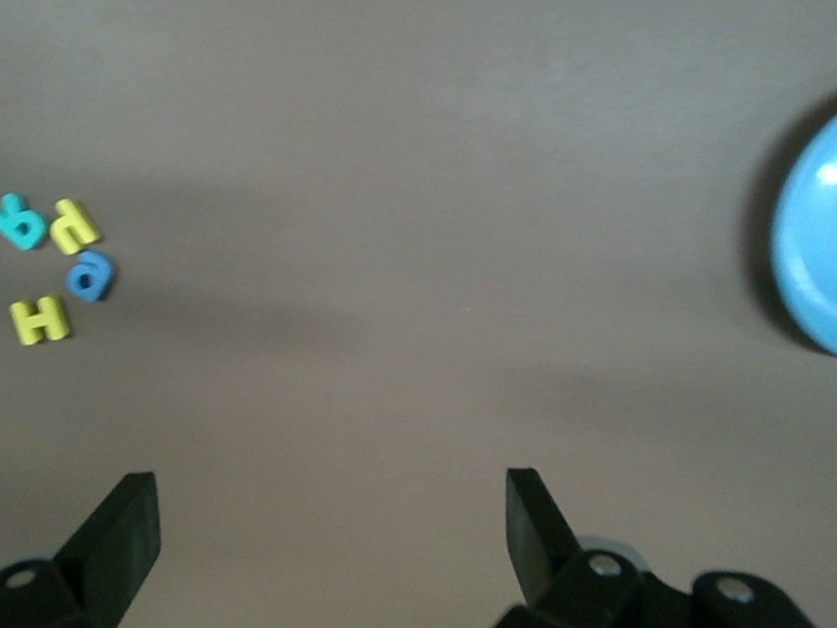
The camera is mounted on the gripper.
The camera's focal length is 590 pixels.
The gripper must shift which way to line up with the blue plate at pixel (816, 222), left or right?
Should be right.
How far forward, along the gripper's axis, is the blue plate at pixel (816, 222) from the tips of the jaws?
Around 24 centimetres to go.
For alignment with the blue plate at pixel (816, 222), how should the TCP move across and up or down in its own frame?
The gripper should go 31 centimetres to the right and 6 centimetres up.
